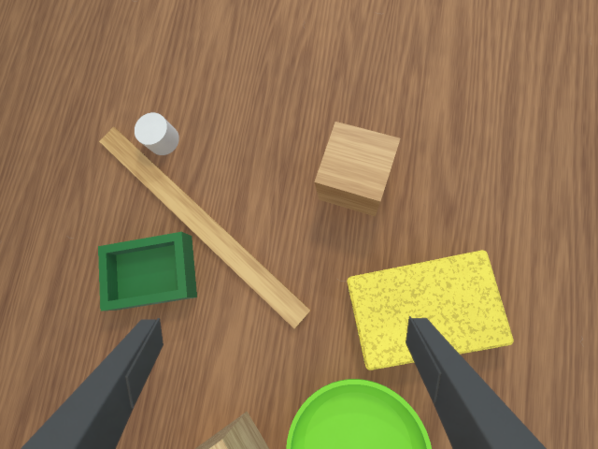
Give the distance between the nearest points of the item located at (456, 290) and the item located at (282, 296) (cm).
3.6
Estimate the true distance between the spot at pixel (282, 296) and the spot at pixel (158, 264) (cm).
12.0
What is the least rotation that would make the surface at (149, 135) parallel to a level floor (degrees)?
0
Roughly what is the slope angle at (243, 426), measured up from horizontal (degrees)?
90
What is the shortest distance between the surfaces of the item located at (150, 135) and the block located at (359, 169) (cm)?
15.4
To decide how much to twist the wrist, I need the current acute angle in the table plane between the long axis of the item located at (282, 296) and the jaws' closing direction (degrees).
42
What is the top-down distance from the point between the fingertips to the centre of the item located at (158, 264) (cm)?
15.8
